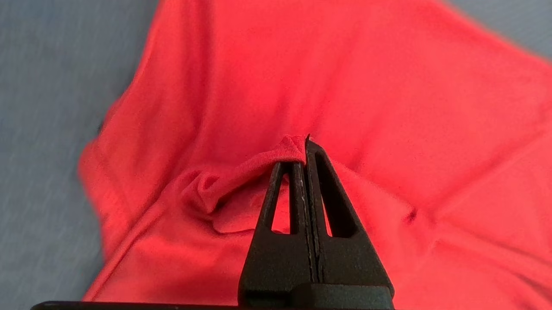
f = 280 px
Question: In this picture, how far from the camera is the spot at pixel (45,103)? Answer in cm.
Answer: 13.9

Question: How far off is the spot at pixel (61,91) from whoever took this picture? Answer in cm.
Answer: 14.2

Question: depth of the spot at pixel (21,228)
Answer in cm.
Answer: 13.1

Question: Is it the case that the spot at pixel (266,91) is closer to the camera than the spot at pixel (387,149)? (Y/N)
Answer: Y

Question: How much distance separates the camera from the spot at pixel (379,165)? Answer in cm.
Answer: 23.5

